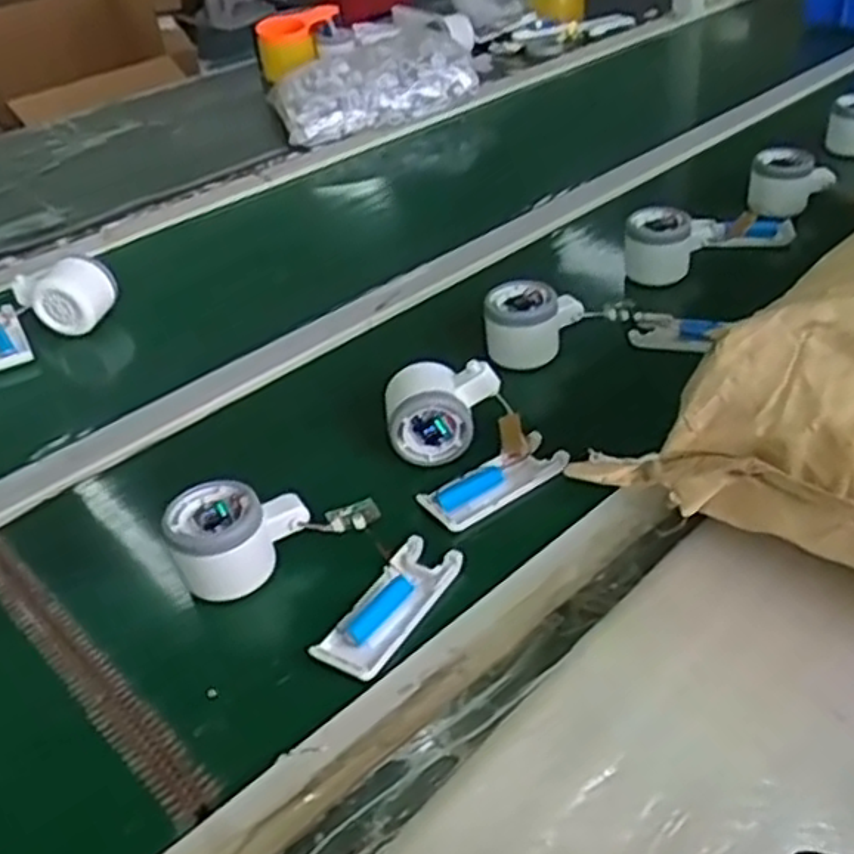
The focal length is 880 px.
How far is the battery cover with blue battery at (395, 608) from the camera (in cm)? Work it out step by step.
Edge pixels: (458, 550), (346, 675)
Physical size ≈ 10.0 cm
Size in the image = √((458 − 346)² + (675 − 550)²) = 168 px
Depth = focal length × physical size / size in the image = 880 × 10.0 / 168 = 52.4 cm
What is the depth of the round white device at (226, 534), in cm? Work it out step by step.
Edge pixels: (161, 520), (310, 520)
Physical size ≈ 9.3 cm
Size in the image = 310 − 161 = 149 px
Depth = focal length × physical size / size in the image = 880 × 9.3 / 149 = 54.9 cm
